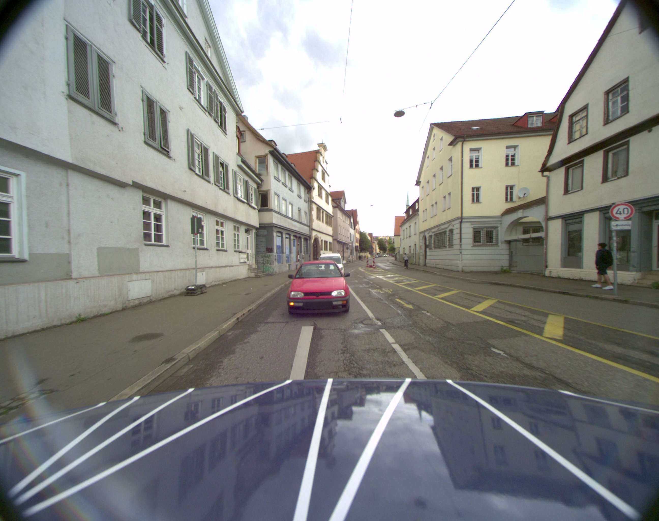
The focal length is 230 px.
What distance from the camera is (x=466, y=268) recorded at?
19024mm

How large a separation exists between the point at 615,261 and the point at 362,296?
1000 centimetres

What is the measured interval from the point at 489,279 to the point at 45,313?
18074 millimetres

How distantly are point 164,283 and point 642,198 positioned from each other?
18.9 meters

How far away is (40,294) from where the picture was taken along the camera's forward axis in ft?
14.8

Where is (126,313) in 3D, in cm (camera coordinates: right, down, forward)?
(-563, 139, 638)

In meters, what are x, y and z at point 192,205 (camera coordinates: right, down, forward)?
(-5.56, -2.32, 9.33)

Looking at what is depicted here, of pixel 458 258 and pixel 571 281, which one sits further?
pixel 458 258

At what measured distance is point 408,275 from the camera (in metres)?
17.3

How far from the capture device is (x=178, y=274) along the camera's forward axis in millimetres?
8565

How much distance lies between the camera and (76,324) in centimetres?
512

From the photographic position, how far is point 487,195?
18.6 metres

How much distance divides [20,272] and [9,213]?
1.10m

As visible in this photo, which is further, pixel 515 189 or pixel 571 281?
pixel 515 189

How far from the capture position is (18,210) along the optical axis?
14.2 ft

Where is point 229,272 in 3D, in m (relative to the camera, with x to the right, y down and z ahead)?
(-5.58, 0.49, 12.71)

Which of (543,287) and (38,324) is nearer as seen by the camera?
(38,324)

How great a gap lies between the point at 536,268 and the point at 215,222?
2332 centimetres

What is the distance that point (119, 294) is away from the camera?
20.4 ft

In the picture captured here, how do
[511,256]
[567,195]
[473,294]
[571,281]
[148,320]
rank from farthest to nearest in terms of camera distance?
[511,256]
[567,195]
[571,281]
[473,294]
[148,320]

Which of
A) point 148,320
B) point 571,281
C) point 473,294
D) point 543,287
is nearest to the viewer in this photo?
point 148,320

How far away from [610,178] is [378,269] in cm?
1622

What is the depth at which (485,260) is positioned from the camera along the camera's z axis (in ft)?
62.0
